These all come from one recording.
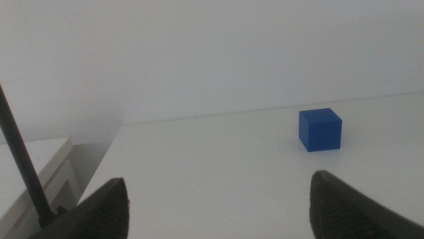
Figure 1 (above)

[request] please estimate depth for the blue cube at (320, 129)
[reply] 46.1 cm
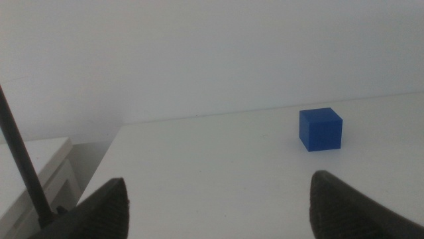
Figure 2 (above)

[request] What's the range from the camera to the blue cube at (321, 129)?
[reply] 46.1 cm
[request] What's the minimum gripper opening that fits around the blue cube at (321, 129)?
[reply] 6.7 cm
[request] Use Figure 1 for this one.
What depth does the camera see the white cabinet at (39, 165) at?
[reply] 52.3 cm
